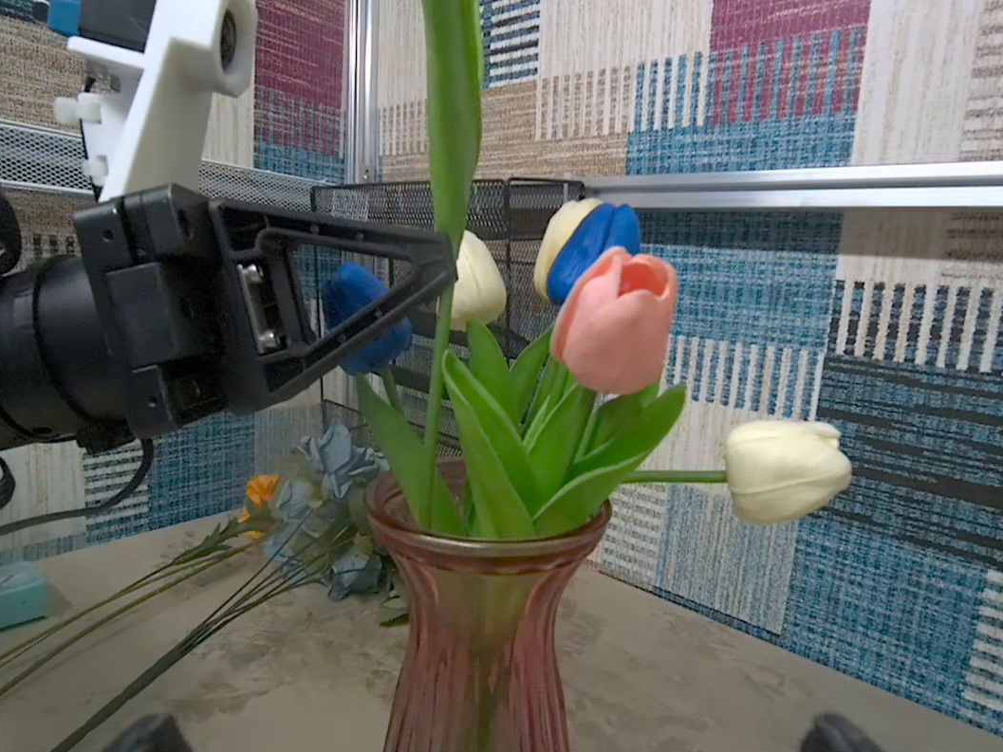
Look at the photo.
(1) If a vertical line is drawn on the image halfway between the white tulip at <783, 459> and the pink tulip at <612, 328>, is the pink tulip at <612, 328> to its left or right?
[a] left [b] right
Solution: a
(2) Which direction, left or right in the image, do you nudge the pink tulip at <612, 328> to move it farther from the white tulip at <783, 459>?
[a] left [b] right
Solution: a
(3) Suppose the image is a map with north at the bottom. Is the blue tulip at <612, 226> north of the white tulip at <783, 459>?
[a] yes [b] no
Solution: b
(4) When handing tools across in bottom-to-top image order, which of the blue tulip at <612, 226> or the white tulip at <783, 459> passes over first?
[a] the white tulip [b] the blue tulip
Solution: a
